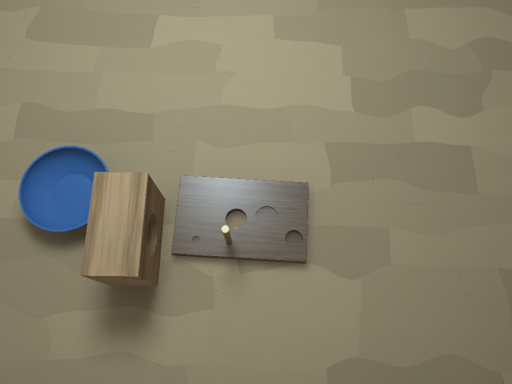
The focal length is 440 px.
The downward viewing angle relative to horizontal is 72 deg.
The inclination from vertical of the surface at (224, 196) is 90 deg.
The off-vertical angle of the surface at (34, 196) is 47 deg.
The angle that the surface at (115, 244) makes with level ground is 0 deg.
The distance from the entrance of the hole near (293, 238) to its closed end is 0.7 centimetres.
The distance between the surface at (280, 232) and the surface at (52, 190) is 28.6 centimetres.
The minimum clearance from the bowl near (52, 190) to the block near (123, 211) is 0.4 centimetres.
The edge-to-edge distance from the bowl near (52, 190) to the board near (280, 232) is 7.9 centimetres.
